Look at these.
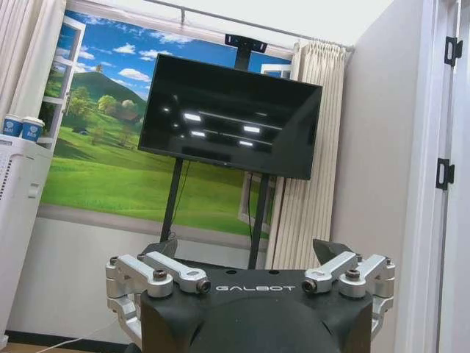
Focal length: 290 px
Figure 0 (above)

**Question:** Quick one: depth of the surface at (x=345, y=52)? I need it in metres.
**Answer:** 1.91

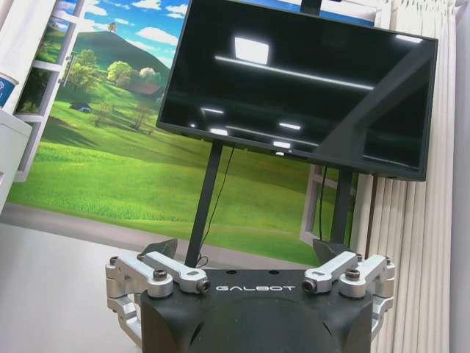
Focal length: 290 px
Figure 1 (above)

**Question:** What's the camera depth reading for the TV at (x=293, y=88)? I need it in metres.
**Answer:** 1.05

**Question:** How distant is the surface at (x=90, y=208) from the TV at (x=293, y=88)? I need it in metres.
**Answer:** 0.94

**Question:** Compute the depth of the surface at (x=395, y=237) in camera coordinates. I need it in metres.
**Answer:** 1.08

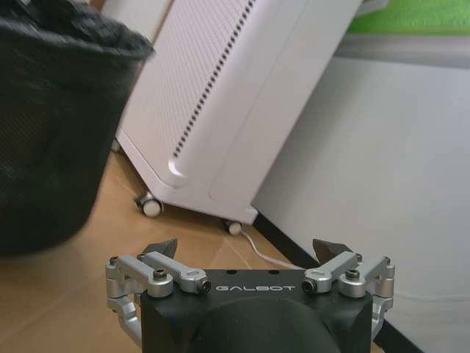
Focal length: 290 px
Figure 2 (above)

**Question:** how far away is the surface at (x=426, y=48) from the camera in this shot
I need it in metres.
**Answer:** 0.80

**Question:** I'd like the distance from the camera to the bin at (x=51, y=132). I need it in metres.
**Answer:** 0.28

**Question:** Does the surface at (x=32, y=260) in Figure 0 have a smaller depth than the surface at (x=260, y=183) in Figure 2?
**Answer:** No.

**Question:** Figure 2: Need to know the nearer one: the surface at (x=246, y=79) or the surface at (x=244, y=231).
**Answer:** surface at (x=246, y=79)

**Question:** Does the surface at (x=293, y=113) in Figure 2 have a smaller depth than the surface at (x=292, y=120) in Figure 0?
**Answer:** Yes.

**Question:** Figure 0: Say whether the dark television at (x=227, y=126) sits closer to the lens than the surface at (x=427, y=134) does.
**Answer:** No.

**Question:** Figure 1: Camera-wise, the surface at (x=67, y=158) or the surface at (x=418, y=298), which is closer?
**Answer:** surface at (x=418, y=298)

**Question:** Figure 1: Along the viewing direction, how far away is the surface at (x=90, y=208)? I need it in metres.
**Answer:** 1.18

